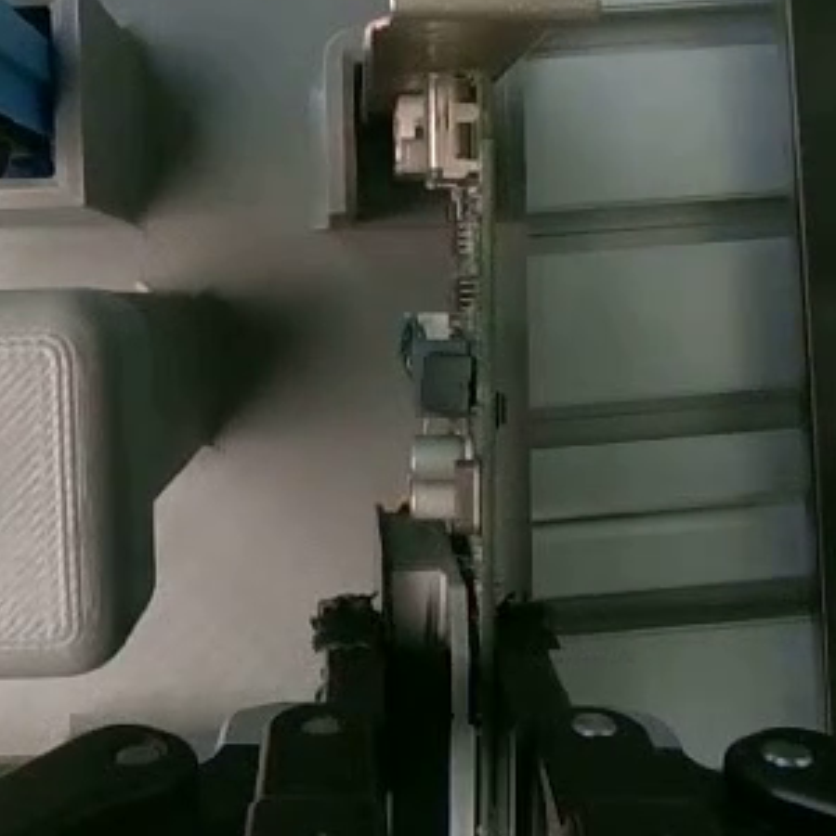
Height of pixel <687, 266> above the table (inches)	0.0
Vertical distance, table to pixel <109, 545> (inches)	5.5
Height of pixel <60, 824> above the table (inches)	5.2
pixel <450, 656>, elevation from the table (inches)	3.3
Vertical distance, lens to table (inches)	8.7
